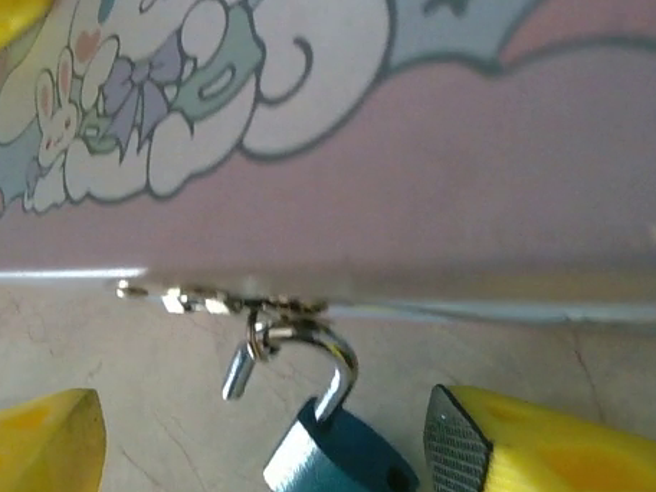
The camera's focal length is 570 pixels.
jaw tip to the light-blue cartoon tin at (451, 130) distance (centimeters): 7
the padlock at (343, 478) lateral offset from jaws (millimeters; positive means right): 14
